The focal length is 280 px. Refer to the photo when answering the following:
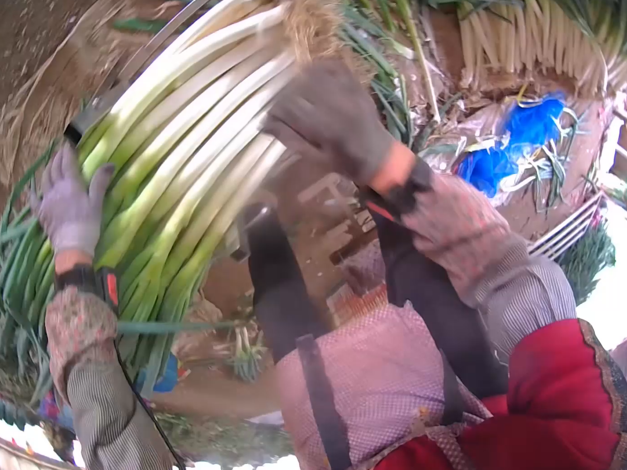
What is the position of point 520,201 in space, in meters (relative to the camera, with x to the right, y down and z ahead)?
(1.280, -0.189, 1.358)

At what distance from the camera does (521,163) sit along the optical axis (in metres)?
1.061

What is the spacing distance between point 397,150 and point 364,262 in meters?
0.513

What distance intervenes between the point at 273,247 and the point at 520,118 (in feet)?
3.587

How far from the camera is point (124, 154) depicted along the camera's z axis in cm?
28.8

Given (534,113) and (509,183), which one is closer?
(534,113)

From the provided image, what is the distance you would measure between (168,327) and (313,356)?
0.818 ft

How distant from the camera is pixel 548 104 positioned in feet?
2.436

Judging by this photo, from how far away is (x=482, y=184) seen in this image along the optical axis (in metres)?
1.052

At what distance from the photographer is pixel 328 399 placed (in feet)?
1.241

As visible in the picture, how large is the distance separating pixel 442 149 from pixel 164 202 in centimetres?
91.7

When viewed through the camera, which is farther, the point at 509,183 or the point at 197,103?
the point at 509,183

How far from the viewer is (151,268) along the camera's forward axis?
348mm

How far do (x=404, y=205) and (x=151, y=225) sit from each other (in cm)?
32.9

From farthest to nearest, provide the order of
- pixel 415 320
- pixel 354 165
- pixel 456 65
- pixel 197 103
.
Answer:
1. pixel 456 65
2. pixel 415 320
3. pixel 197 103
4. pixel 354 165

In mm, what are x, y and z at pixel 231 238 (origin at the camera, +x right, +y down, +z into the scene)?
(-124, 6, 406)

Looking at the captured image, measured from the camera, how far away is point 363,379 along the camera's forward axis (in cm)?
39.1

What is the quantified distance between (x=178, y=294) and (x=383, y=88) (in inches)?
27.37

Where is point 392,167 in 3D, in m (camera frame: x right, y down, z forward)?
(0.077, -0.065, 0.257)

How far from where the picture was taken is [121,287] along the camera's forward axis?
0.346 m

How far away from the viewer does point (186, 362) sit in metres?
1.459

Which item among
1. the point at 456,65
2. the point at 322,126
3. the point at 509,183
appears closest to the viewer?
the point at 322,126

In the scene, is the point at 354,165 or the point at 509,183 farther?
the point at 509,183
